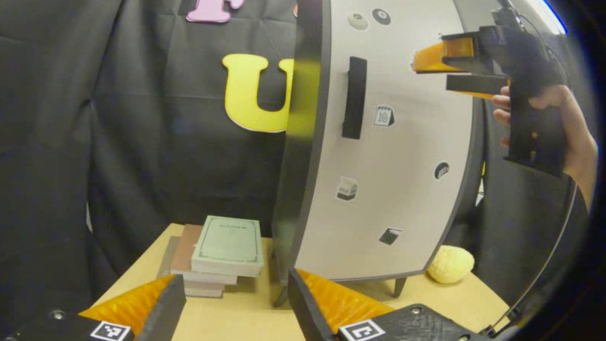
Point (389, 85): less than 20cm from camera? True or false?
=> False.
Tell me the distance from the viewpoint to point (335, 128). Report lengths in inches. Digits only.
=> 15.8
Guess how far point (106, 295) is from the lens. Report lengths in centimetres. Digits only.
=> 36.9
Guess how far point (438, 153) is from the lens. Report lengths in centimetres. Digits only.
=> 46.3
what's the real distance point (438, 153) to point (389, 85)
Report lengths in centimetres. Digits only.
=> 19.7
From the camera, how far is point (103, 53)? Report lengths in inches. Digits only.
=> 23.1
